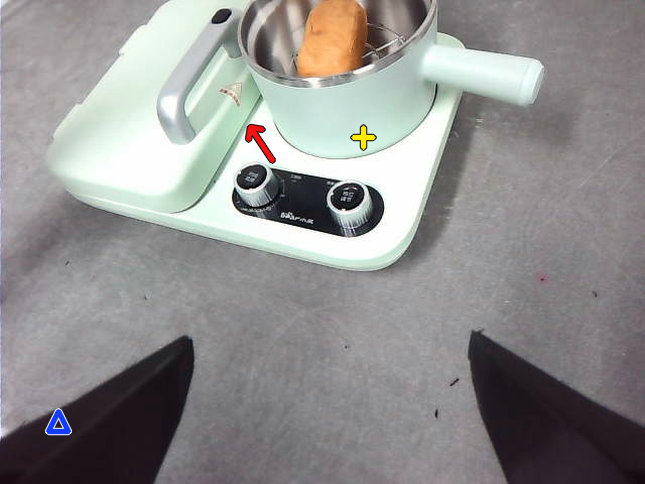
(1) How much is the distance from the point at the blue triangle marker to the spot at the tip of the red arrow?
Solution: Looks like 0.379 m.
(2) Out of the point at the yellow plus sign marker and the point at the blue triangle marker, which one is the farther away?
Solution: It would be the point at the yellow plus sign marker.
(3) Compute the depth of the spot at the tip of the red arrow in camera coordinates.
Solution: Close to 0.431 m.
